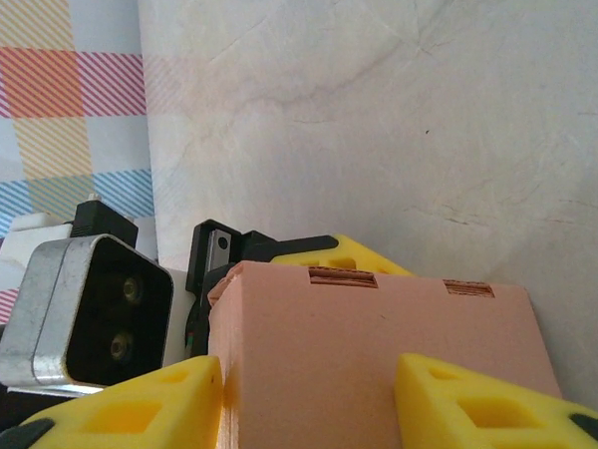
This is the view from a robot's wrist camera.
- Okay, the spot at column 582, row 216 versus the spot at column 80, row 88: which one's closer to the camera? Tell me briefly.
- Should be the spot at column 582, row 216.
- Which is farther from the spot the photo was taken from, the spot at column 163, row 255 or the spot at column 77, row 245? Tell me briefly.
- It's the spot at column 163, row 255.
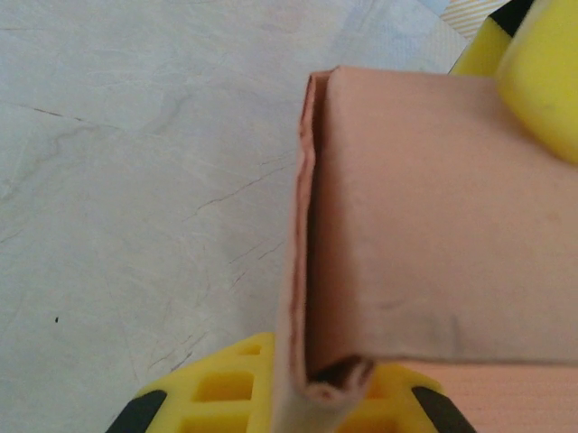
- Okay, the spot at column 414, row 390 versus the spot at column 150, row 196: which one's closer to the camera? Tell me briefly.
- Should be the spot at column 414, row 390.
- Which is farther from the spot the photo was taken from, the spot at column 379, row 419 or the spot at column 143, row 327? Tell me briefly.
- It's the spot at column 143, row 327.
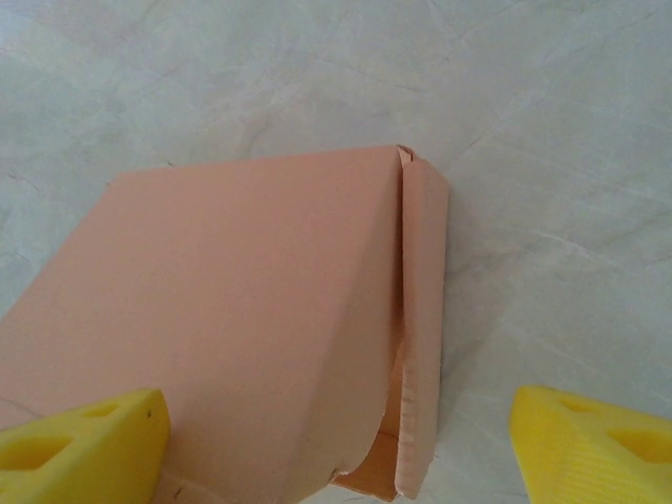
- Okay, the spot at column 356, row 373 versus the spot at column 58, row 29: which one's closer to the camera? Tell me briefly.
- Should be the spot at column 356, row 373.
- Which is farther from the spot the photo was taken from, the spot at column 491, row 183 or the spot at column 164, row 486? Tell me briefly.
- It's the spot at column 491, row 183.
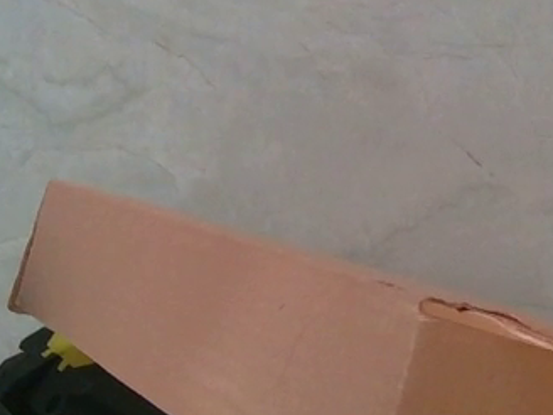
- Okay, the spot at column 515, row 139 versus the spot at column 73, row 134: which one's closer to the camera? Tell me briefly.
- Should be the spot at column 515, row 139.
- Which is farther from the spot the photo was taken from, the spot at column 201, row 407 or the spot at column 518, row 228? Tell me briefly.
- It's the spot at column 518, row 228.
